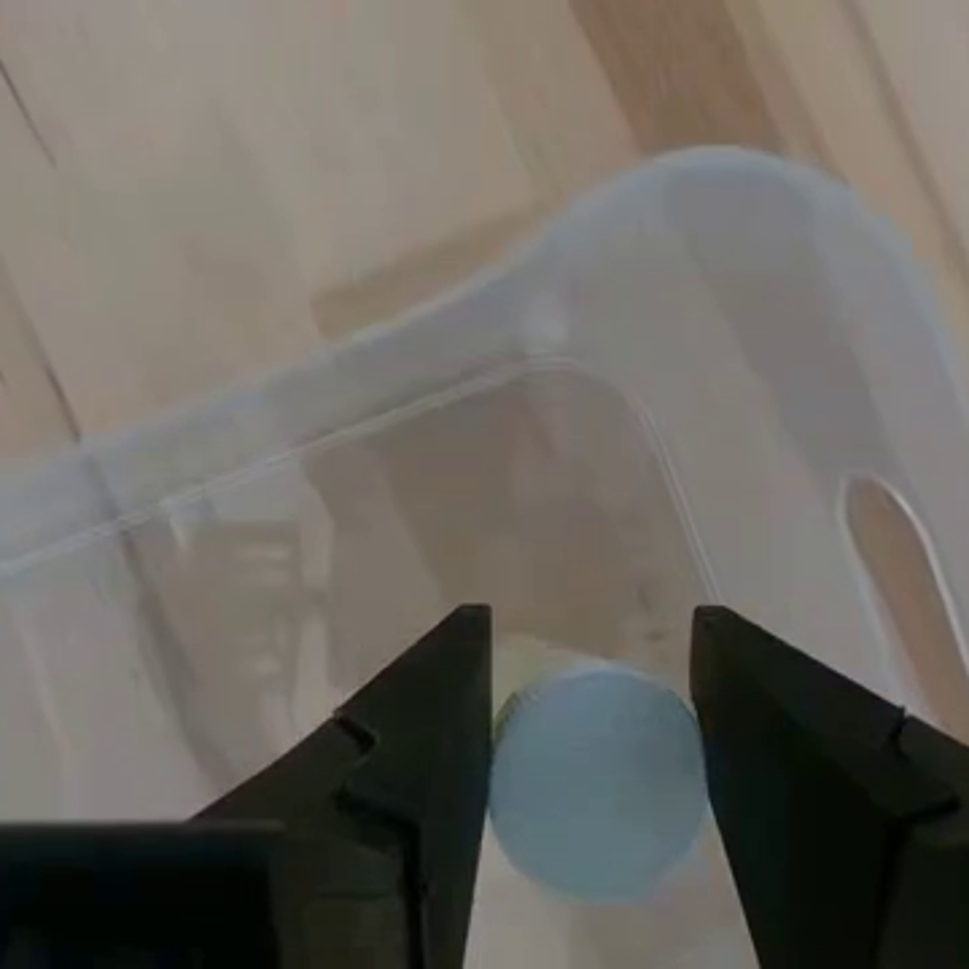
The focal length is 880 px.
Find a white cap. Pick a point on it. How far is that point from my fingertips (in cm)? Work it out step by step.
Where the fingertips would meet: pixel (610, 638), depth ≈ 10.9 cm
White cap: pixel (590, 781), depth ≈ 9.5 cm
Forward = object depth - fingertip depth = 9.5 - 10.9 = -1.4 cm
Right of the fingertips ≈ -0.3 cm
Down from the fingertips ≈ 1.3 cm
Distance = √(forward² + right² + down²) = √((-1.4)² + (-0.3)² + 1.3²) = 1.9 cm
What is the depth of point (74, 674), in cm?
15.5
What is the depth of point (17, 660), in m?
0.154
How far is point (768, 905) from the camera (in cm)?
8.3
